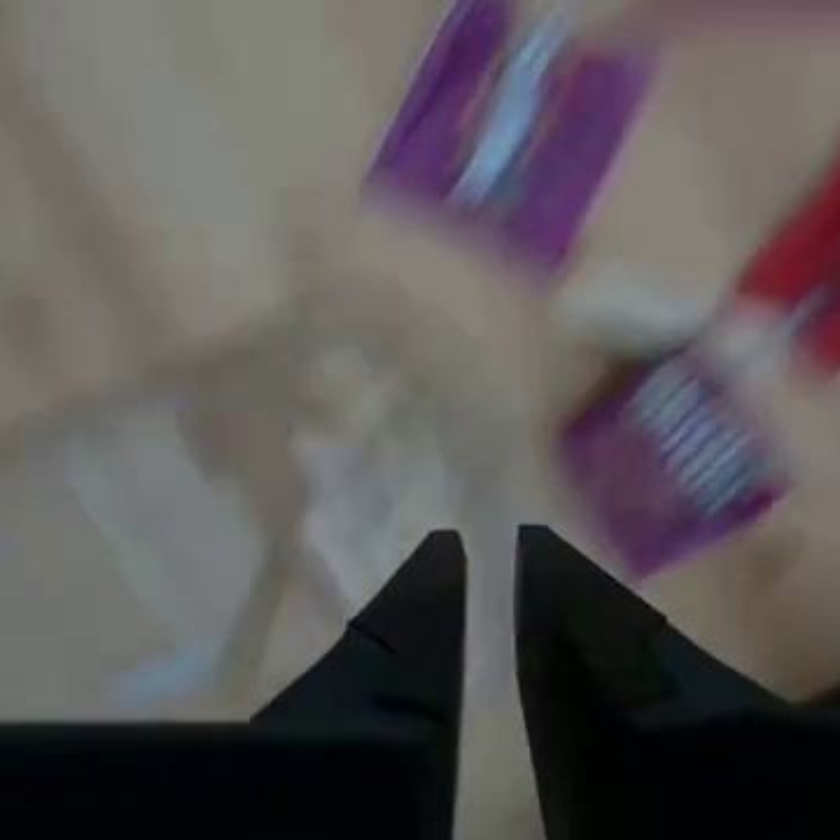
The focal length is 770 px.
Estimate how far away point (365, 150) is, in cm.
25.2
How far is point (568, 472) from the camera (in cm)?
27.0
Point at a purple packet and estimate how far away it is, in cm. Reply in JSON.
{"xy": [670, 465], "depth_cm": 26.0}
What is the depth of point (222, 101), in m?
0.248
